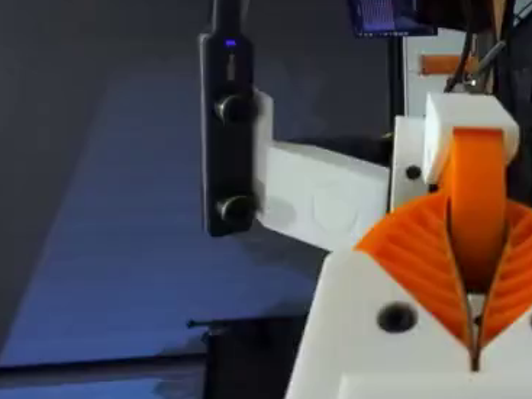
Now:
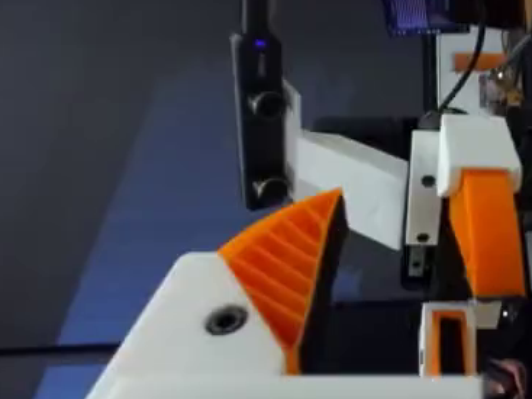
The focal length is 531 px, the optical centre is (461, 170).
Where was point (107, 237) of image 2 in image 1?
[55, 248]
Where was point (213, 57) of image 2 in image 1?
[170, 58]
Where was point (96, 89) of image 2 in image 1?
[41, 91]
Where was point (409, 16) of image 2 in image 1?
[375, 18]
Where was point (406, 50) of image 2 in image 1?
[372, 52]
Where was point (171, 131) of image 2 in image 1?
[125, 136]
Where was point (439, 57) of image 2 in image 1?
[406, 60]
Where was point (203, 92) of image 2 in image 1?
[159, 94]
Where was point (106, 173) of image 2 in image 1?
[53, 180]
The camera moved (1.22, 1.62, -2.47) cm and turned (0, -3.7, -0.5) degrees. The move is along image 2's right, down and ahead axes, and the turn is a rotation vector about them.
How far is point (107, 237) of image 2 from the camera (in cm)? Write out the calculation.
In image 1: (55, 248)
Lens distortion: small
With the camera's turn undone = (55, 248) rotated by (0, 3.7, 0.5) degrees = (106, 241)
Shift in y = 241 - 237 = 4 px, too small to triangulate
Estimated depth ≈ 193.6 cm
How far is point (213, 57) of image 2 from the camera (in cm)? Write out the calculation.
In image 1: (170, 58)
Lens distortion: small
With the camera's turn undone = (170, 58) rotated by (0, 3.7, 0.5) degrees = (214, 59)
Shift in y = 59 - 57 = 2 px, too small to triangulate
Estimated depth ≈ 207.5 cm
